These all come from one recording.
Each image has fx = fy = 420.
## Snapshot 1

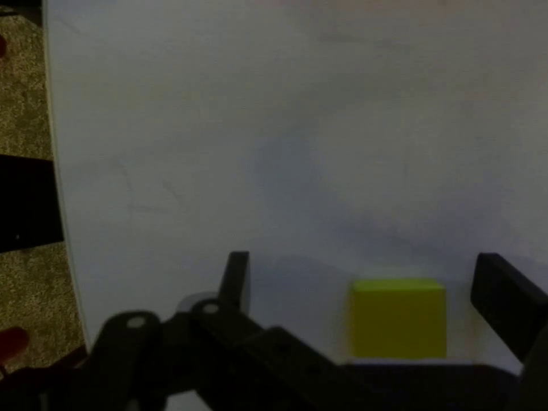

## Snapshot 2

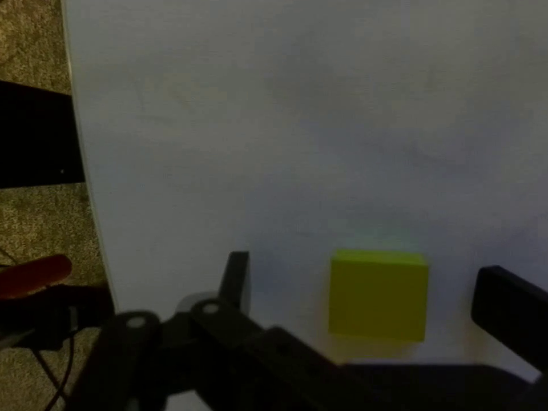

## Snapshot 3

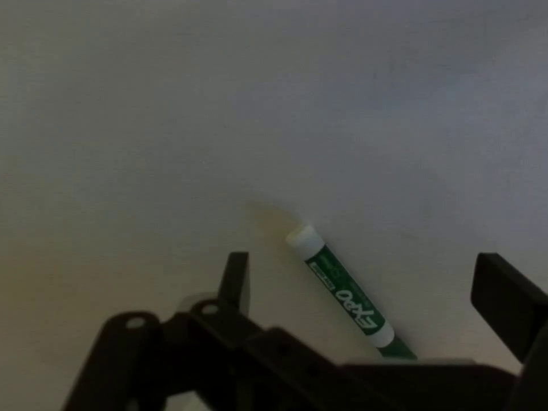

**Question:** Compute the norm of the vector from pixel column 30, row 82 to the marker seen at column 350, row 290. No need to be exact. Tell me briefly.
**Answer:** They're about 0.25 m apart.

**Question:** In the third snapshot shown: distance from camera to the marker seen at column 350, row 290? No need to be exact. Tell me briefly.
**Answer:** 0.26 m from the camera.

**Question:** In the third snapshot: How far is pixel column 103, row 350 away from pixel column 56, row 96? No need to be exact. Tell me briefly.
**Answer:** I'd say 0.23 m.

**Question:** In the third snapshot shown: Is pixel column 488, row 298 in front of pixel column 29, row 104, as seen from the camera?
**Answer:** Yes

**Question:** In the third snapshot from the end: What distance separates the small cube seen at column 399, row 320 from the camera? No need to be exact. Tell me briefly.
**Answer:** 0.16 m from the camera.

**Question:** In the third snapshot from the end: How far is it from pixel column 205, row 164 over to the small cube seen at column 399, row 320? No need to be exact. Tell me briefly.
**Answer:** It's about 0.10 m.

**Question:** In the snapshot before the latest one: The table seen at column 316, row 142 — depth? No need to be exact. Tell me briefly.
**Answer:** About 0.15 m.

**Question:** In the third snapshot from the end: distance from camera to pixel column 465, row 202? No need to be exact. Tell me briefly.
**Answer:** Its depth is about 0.16 m.

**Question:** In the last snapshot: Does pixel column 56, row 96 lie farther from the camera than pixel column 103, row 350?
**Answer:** Yes

